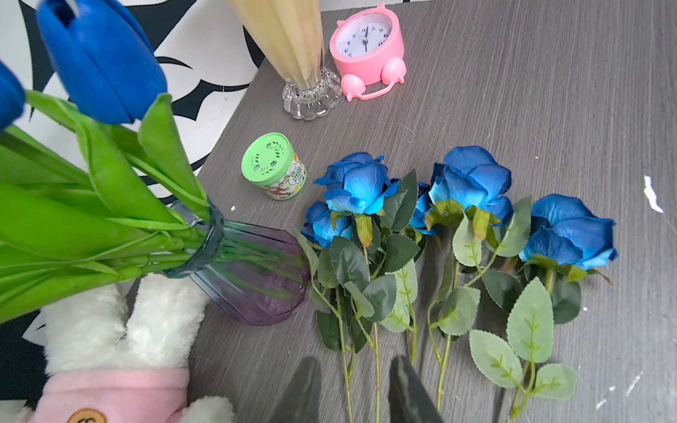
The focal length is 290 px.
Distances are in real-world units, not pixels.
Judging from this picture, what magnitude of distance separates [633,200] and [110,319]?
1.666 feet

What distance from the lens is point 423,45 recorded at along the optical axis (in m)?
0.425

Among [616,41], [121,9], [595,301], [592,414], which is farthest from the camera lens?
[616,41]

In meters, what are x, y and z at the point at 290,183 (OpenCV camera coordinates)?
(-0.059, -0.033, 0.371)

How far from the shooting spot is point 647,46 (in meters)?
0.304

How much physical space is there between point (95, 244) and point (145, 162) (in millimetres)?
43

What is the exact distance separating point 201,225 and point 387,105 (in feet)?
0.953

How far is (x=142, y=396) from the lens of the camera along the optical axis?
0.272m

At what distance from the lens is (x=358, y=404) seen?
262mm

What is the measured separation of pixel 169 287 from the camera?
0.286 metres

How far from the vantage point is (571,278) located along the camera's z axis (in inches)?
8.34

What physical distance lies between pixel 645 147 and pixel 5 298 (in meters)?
0.456

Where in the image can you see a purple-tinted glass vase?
[248, 274]

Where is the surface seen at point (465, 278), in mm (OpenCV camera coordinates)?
(120, 59, 272)

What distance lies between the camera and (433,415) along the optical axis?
71mm

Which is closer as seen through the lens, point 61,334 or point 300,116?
point 61,334

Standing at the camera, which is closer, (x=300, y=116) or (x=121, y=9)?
(x=121, y=9)

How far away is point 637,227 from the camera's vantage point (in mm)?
241
